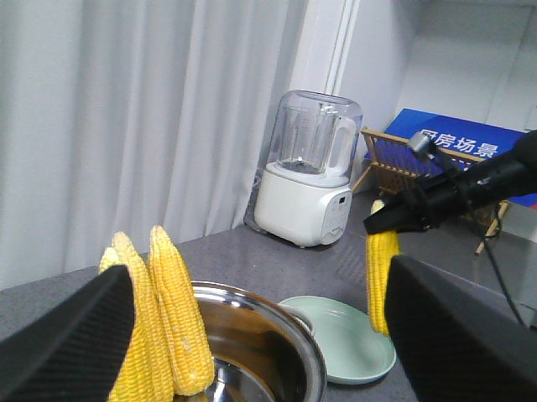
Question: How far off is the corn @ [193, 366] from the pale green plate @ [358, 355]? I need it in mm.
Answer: 315 millimeters or so.

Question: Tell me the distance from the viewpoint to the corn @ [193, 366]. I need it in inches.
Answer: Roughly 17.2 inches from the viewpoint.

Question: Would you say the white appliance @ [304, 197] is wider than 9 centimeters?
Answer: Yes

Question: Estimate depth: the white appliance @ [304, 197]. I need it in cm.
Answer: It's about 95.8 centimeters away.

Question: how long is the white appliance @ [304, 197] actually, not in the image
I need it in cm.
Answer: 36.7 centimeters end to end.

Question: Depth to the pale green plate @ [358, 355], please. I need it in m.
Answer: The camera is 0.646 meters from the pale green plate @ [358, 355].

